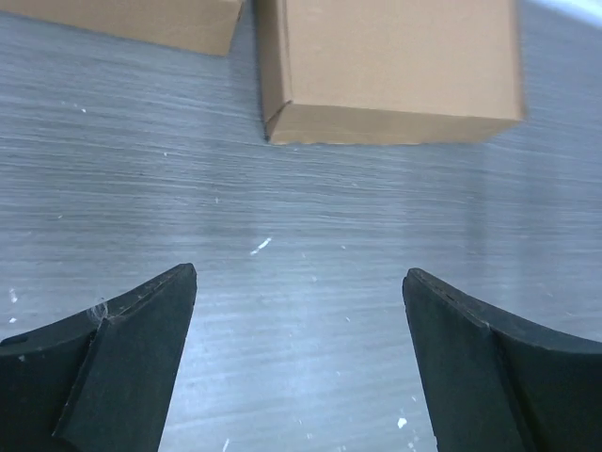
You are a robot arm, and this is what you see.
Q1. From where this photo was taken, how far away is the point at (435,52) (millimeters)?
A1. About 333 mm.

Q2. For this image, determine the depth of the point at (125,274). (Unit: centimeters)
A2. About 29 cm.

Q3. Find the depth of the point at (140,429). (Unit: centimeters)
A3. About 10 cm.

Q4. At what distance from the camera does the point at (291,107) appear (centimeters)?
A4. About 28 cm.

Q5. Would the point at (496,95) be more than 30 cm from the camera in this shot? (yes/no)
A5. Yes.

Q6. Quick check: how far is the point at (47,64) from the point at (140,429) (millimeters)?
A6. About 285 mm.

